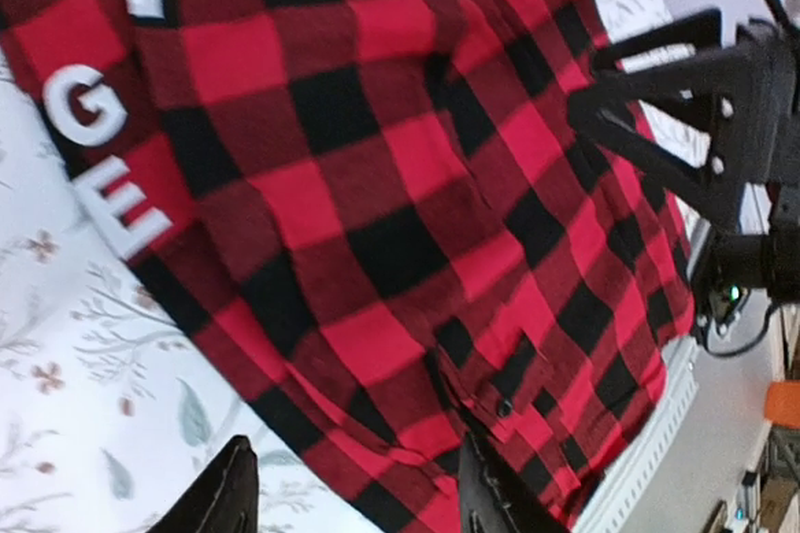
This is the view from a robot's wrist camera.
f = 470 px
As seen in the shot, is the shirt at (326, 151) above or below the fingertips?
Above.
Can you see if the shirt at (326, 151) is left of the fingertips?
Yes.
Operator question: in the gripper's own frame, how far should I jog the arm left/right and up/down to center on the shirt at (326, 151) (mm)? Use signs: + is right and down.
-15, -25
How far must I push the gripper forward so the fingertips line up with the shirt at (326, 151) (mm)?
139
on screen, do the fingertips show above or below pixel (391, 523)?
Above.
